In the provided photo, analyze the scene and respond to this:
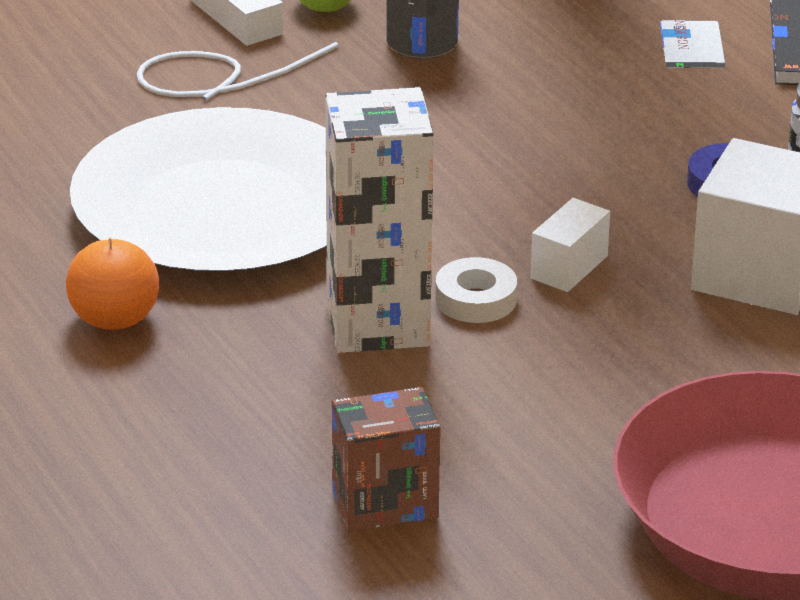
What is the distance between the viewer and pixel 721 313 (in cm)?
244.5

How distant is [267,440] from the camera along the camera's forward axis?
2302mm

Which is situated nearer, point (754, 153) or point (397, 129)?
point (397, 129)

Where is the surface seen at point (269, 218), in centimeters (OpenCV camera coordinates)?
(-10.9, -6.8, 254.8)

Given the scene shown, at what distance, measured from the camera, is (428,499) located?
7.262 ft

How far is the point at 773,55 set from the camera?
278.4 centimetres

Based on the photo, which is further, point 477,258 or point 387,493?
point 477,258

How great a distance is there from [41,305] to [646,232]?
50.7 cm

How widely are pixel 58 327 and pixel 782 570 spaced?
62.4cm

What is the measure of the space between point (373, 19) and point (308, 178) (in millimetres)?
293

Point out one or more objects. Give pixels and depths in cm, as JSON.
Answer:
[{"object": "card", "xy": [692, 44], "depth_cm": 280.0}, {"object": "plate", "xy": [209, 188], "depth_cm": 258.5}]

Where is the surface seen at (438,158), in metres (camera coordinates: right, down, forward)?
(0.033, -0.123, 2.635)

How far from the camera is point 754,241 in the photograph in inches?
95.31

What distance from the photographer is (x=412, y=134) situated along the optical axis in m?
2.290

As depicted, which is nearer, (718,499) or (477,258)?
(718,499)

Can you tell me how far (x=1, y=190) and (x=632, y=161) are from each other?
54.3 centimetres

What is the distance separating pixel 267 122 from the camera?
264.4cm

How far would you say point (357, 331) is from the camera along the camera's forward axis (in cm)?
238.6
